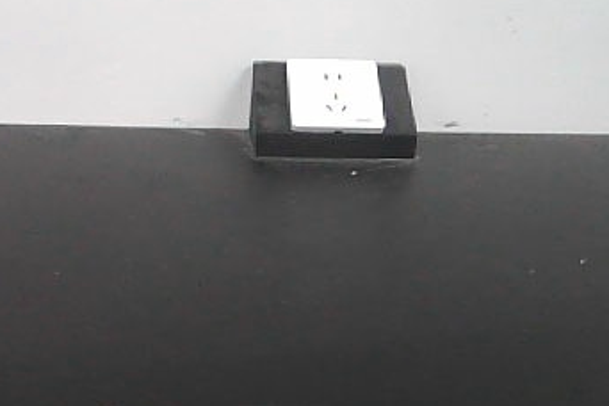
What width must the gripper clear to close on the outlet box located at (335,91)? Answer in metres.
0.08 meters, roughly.
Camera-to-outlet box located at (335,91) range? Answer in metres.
About 0.80 meters from the camera.
